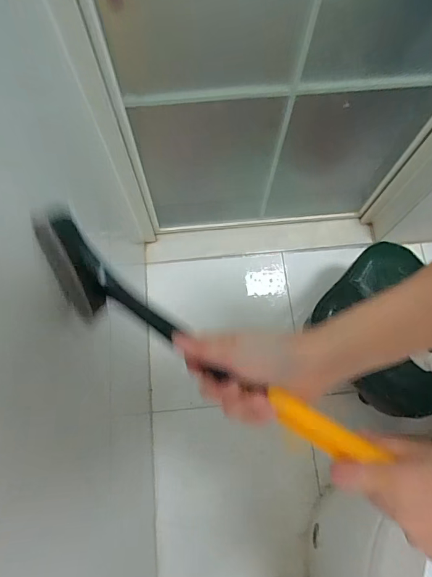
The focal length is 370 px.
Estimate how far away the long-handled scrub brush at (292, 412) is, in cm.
31.6
